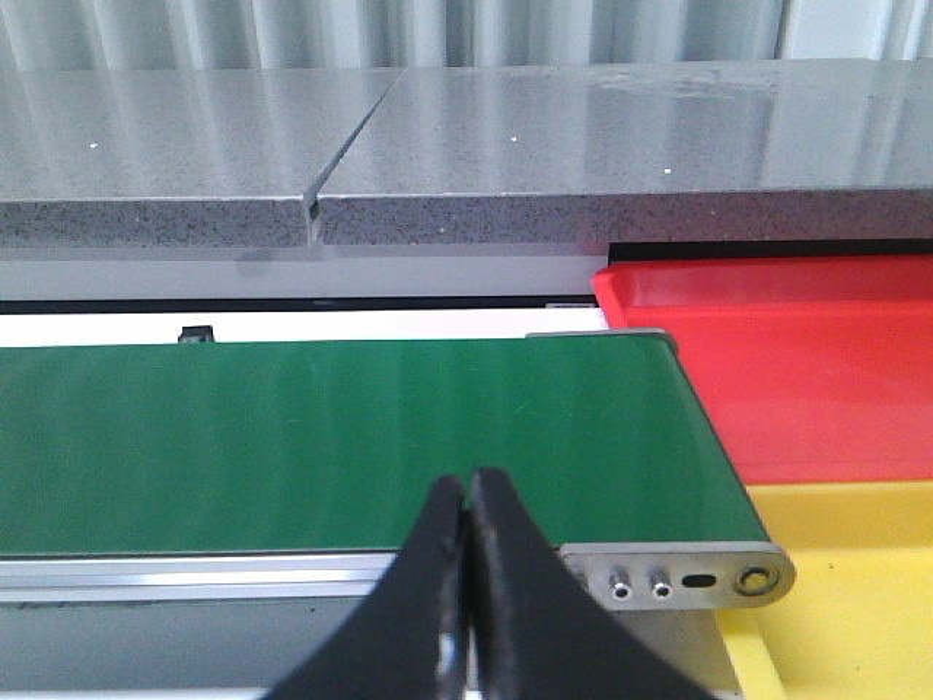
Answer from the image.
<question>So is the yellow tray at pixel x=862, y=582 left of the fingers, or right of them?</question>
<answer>It's right for the yellow tray at pixel x=862, y=582.</answer>
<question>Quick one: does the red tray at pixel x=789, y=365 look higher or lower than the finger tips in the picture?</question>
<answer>In the picture, the red tray at pixel x=789, y=365 appears higher than the finger tips.</answer>
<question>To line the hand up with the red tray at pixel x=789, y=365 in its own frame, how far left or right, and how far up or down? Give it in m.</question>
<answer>Move 0.212 m right and 0.118 m down.</answer>
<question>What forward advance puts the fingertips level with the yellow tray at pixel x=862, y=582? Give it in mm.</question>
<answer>Roughly 165 mm.</answer>
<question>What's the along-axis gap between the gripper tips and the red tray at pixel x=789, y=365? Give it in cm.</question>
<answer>Approx. 34.7 cm.</answer>
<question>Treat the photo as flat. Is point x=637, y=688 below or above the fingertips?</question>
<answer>In the photo, point x=637, y=688 is below the fingertips.</answer>
